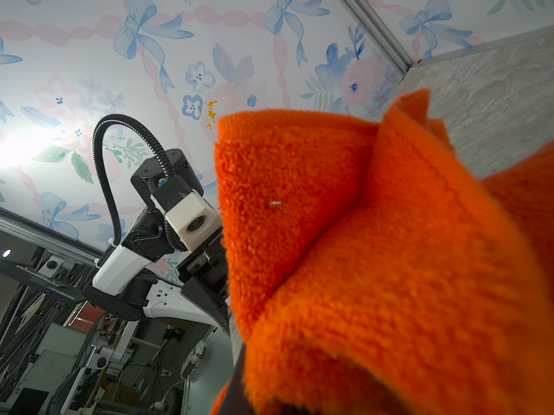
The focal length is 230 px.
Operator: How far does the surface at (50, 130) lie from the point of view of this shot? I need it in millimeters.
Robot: About 587 mm from the camera.
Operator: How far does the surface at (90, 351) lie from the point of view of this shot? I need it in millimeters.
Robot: About 581 mm from the camera.
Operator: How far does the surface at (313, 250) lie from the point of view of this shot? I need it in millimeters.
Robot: About 68 mm from the camera.
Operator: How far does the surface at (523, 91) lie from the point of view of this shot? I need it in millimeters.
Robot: About 397 mm from the camera.
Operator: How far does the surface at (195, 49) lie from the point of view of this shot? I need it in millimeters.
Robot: About 606 mm from the camera.
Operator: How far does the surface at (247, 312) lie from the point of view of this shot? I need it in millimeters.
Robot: About 65 mm from the camera.
